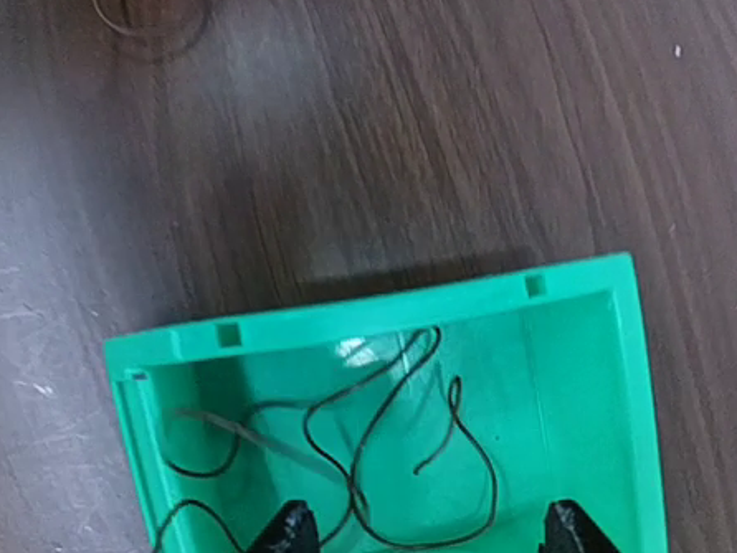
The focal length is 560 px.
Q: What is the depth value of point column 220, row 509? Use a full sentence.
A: From the viewpoint of this photo, point column 220, row 509 is 0.212 m away.
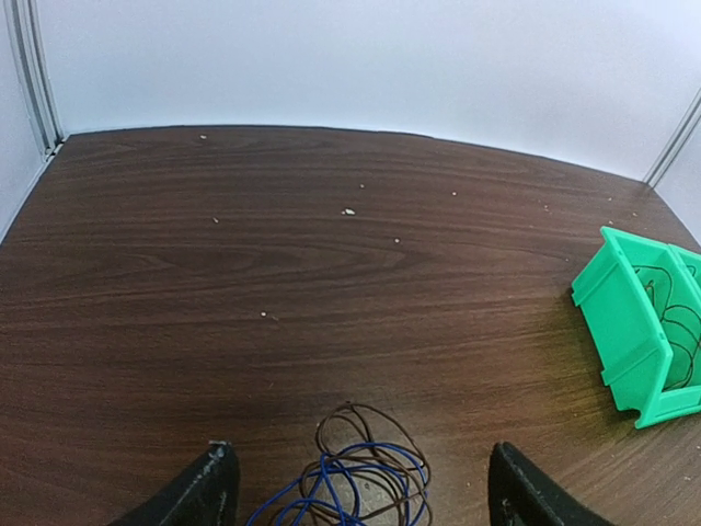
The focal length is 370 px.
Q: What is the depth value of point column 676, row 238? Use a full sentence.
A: From the viewpoint of this photo, point column 676, row 238 is 0.519 m away.
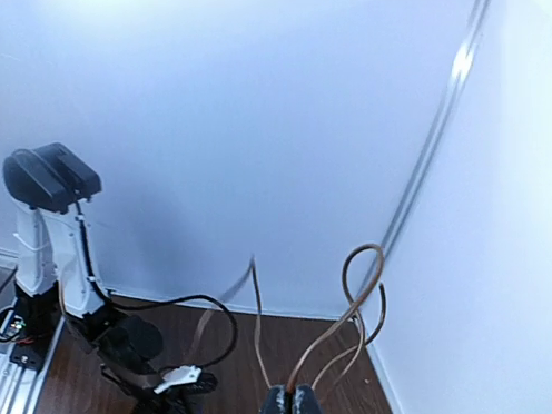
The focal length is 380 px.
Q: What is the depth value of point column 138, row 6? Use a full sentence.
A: From the viewpoint of this photo, point column 138, row 6 is 0.584 m away.
